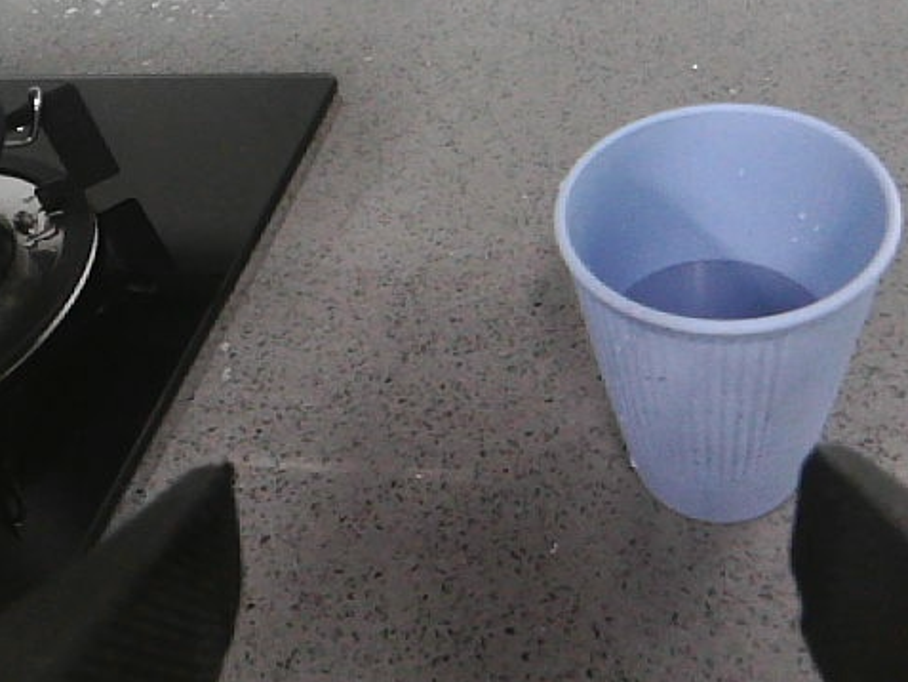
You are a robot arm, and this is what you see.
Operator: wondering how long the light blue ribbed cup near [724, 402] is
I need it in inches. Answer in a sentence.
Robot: Measured end to end, the light blue ribbed cup near [724, 402] is approximately 4.3in.
